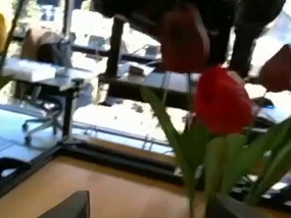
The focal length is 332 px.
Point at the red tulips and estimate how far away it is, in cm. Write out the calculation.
Pixel: (224, 100)
Endpoints: (223, 67), (223, 134)
Span in pixels = 134 − 67 = 67 px
Physical span ≈ 3.9 cm
Depth = focal length × physical span ÷ span in pixels = 332 × 3.9 ÷ 67 = 19.3 cm
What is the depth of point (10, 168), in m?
0.653
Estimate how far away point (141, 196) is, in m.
0.675
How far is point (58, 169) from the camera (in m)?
0.726
